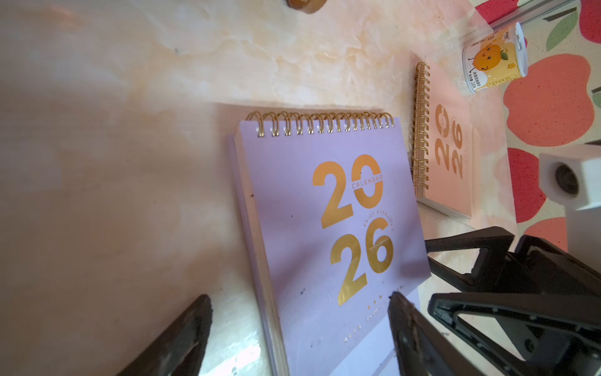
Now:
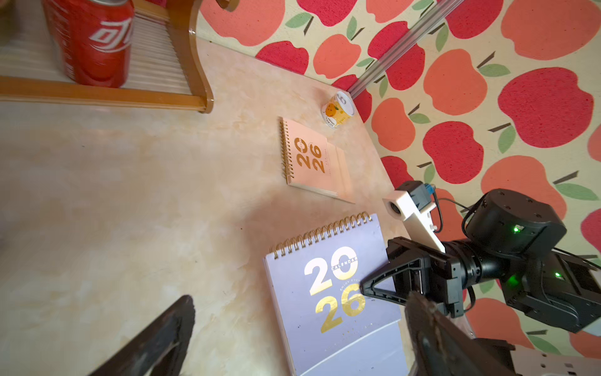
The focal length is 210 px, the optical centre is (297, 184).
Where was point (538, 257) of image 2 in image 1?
moved
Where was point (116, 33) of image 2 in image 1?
out of view
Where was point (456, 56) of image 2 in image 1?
out of view
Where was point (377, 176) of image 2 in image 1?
[502, 181]
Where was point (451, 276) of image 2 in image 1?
moved
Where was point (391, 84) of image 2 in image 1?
[582, 28]
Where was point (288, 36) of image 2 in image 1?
out of view
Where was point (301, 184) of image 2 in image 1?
[436, 202]
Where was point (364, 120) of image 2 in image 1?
hidden
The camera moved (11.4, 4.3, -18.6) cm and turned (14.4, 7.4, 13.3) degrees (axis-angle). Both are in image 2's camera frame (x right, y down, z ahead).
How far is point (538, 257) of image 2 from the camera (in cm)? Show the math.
Same point in image 1: it moved, so can't triangulate
Depth ~ 22.7 cm
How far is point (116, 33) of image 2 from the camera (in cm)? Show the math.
Same point in image 1: out of view, so can't triangulate
Depth ~ 20.4 cm
